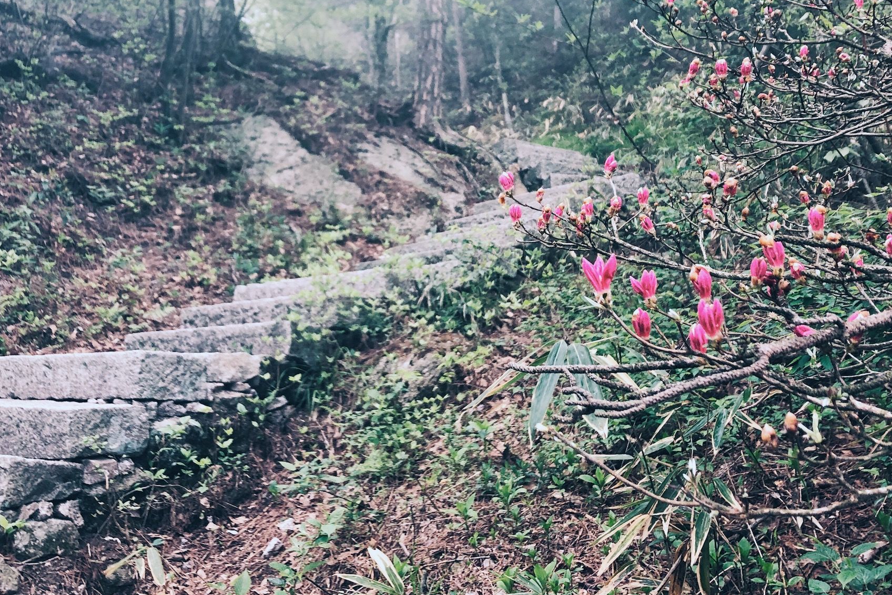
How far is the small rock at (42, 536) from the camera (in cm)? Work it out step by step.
Opposite edges: (12, 543), (79, 533)
Actual span ≈ 30.1 cm
Span in the image = √((79 - 12)² + (543 - 533)²) = 68 px
Focal length ≈ 620 px
Distance from the camera = focal length × actual span / span in the image = 620 × 30.1 / 68 = 274.4 cm
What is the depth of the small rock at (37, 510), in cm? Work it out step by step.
Opposite edges: (19, 511), (53, 511)
Actual span ≈ 15.2 cm
Span in the image = 53 - 19 = 34 px
Distance from the camera = focal length × actual span / span in the image = 620 × 15.2 / 34 = 277.2 cm
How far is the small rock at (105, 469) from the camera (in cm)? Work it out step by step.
Opposite edges: (82, 472), (134, 469)
Actual span ≈ 25.5 cm
Span in the image = √((134 - 82)² + (472 - 469)²) = 52 px
Distance from the camera = focal length × actual span / span in the image = 620 × 25.5 / 52 = 304.0 cm
